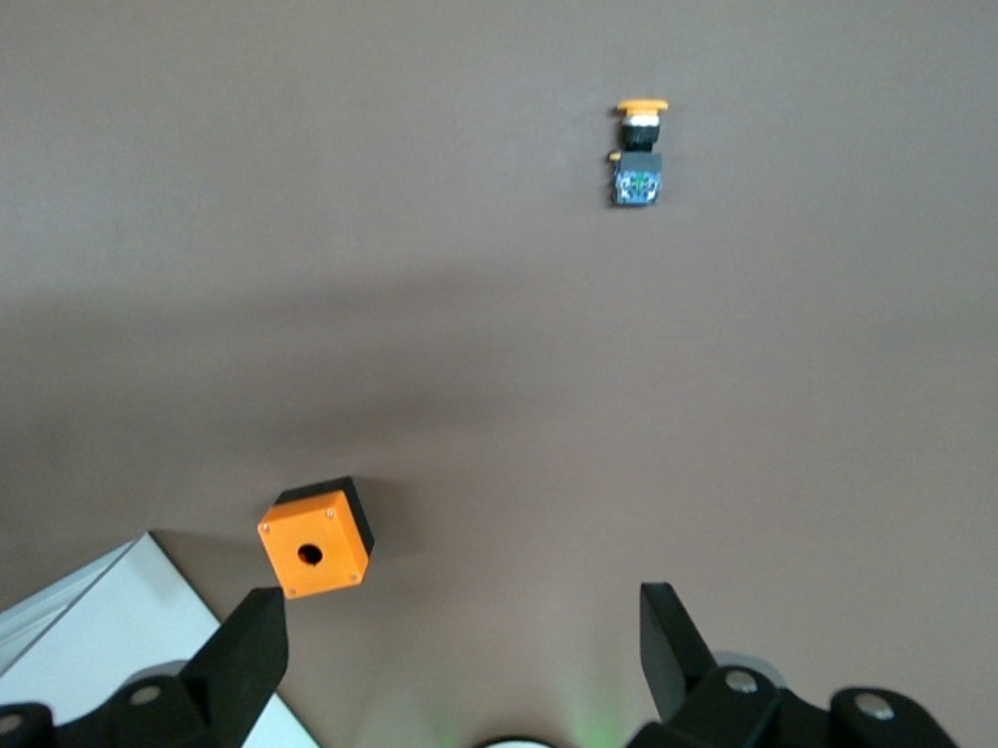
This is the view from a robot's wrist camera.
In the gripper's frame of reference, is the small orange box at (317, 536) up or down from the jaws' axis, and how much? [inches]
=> Shift 4.7 inches down.
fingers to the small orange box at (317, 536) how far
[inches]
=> I estimate 15.4 inches.
